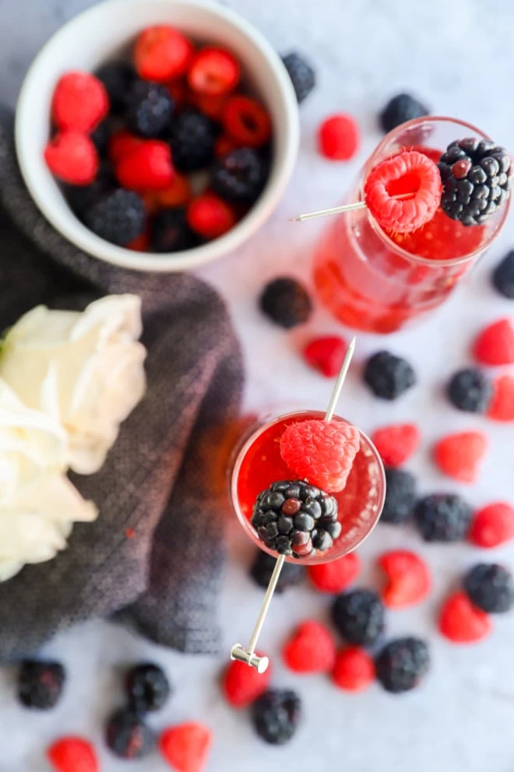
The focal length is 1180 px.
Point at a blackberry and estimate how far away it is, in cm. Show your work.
Location: (296, 518)
Edge pixels: (254, 507), (340, 530)
Apparent size = sqrt((340 - 254)^2 + (530 - 507)^2) = 89 px
Physical size: about 2.6 cm
Depth = focal length * physical size / apparent size = 1180 * 2.6 / 89 = 34.5 cm
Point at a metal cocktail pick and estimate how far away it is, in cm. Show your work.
Location: (279, 562)
Edge pixels: (247, 662), (354, 340)
Apparent size = sqrt((354 - 247)^2 + (662 - 340)^2) = 339 px
Physical size: about 10.0 cm
Depth = focal length * physical size / apparent size = 1180 * 10.0 / 339 = 34.8 cm
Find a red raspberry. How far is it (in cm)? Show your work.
Location: (402, 183)
Edge pixels: (381, 226), (426, 156)
Apparent size = sqrt((426 - 381)^2 + (226 - 156)^2) = 83 px
Physical size: about 2.4 cm
Depth = focal length * physical size / apparent size = 1180 * 2.4 / 83 = 34.1 cm
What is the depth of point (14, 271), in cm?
42.1
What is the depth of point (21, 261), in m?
0.421
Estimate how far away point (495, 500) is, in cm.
45.1
